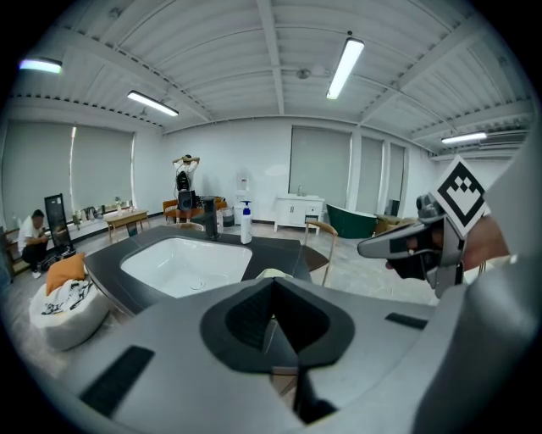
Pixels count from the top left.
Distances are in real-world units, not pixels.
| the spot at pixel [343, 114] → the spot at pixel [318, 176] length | 5 feet |
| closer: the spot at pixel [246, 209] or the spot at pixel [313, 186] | the spot at pixel [246, 209] |
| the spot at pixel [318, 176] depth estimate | 10 feet |
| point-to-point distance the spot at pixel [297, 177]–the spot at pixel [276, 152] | 3 feet |
